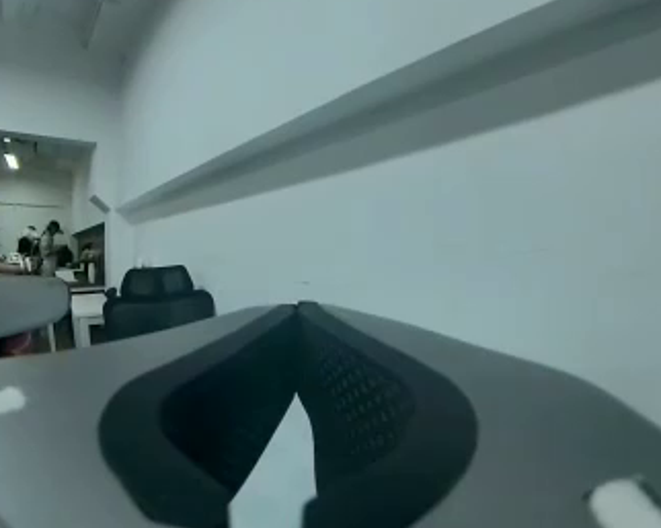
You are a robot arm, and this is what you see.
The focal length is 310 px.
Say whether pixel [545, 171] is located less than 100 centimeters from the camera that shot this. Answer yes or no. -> yes
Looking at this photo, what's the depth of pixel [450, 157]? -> 70.8 centimeters.
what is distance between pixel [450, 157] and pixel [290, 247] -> Estimated: 62.9 centimeters.
